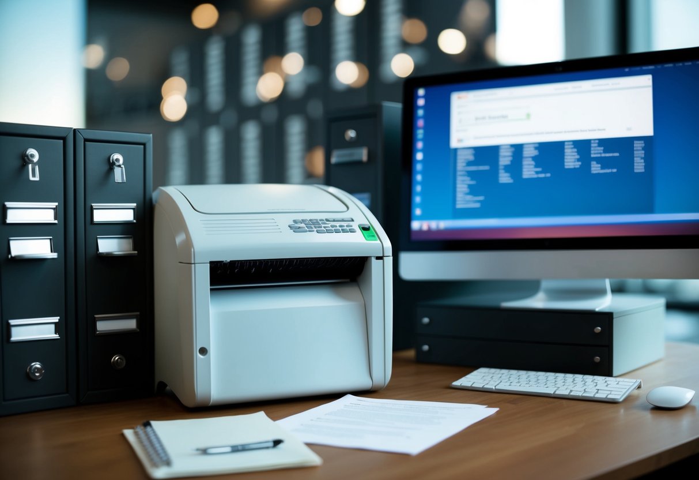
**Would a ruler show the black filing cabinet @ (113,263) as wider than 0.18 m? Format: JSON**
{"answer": false}

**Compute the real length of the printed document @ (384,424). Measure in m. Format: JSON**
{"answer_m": 0.29}

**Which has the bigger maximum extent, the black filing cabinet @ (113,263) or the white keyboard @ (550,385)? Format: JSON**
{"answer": "black filing cabinet"}

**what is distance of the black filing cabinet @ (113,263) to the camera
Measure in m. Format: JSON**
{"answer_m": 1.54}

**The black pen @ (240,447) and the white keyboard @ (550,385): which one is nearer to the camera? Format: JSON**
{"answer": "black pen"}

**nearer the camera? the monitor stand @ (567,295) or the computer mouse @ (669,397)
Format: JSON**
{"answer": "computer mouse"}

